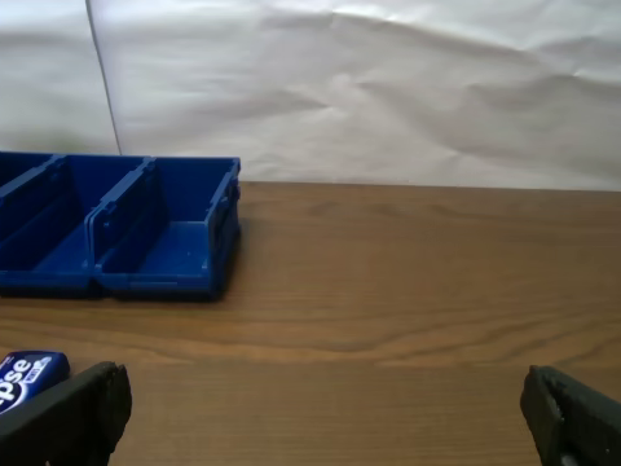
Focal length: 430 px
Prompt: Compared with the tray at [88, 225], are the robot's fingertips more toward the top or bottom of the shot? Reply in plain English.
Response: The robot's fingertips are closer to the bottom edge than the tray at [88, 225].

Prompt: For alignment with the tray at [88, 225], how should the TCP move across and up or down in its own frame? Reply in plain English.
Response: The in-plane displacement from the gripper axis to the tray at [88, 225] amounts to 7.9 in to the left and 3.1 in down.

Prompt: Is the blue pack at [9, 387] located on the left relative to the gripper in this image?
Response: Yes

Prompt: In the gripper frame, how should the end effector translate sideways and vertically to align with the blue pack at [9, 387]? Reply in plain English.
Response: Aligning the claw with the blue pack at [9, 387] in gripper coordinates takes 7.9 in to the left and 5.2 in down.

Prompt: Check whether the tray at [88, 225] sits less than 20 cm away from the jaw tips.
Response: No

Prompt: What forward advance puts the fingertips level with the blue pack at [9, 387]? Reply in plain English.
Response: In the pointing direction, the distance still to close between the jaws and the blue pack at [9, 387] is 4.2 in.

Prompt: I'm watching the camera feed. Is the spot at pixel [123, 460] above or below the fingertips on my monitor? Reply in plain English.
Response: The spot at pixel [123, 460] appears below the fingertips in the image.

